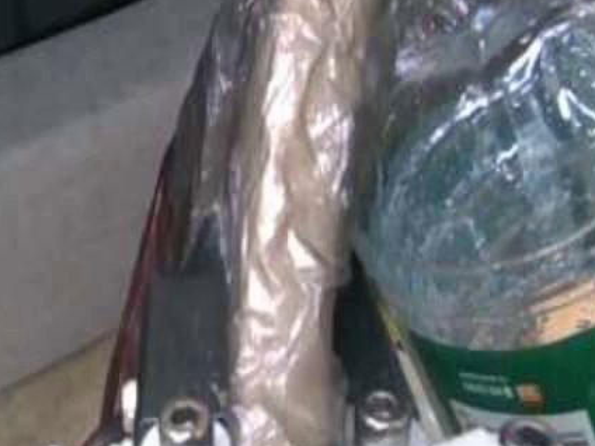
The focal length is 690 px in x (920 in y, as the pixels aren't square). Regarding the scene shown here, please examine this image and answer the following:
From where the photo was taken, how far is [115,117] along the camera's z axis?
0.34 meters

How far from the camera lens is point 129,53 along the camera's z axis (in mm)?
335

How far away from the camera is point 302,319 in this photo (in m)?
0.10

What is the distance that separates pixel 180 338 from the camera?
0.367 ft

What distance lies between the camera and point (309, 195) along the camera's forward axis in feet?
0.34

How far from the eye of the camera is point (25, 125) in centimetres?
31.7

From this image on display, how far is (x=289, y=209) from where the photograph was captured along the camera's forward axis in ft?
0.34

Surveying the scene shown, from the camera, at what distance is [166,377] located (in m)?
0.11

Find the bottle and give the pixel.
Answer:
(581,184)
